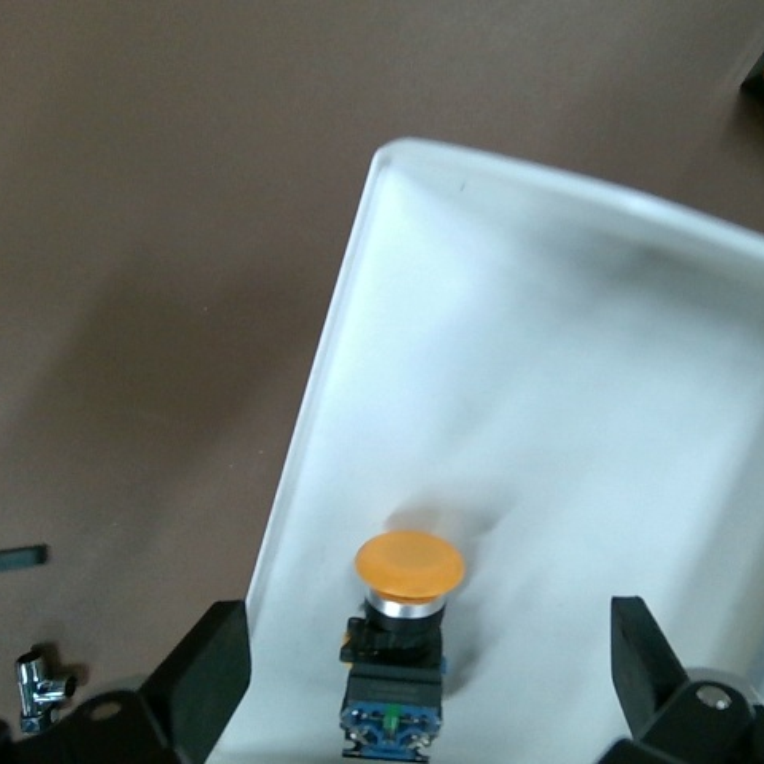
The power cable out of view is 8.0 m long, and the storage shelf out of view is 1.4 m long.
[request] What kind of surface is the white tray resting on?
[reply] It is resting on a plain brown surface.
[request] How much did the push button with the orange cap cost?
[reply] The photo can't tell us what it cost.
[request] Do the fingers need to come up or go down in the wrist cam's view to aim at the button at pixel (397, 639)?
[reply] down
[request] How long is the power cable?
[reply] 8.0 m
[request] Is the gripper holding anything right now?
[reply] No, its black jaws are apart and don't appear to be gripping anything.
[request] Range to the button at pixel (397, 639)?
[reply] about 23 cm
